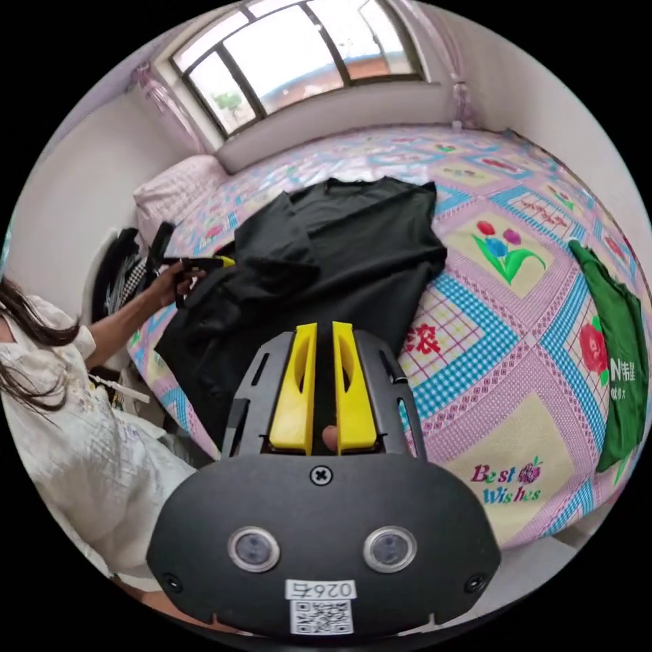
If I'm looking through this camera, how far away is the point at [476, 280]? Use millimeters. Reply in plain English.
=> 241 mm or so.
Depth to the point at [223, 314], please. Use millimeters. Reply in plain English.
=> I'd say 358 mm.
is the point at [480, 396] more distant from the lens than the point at [239, 233]
Return a boolean.
=> False
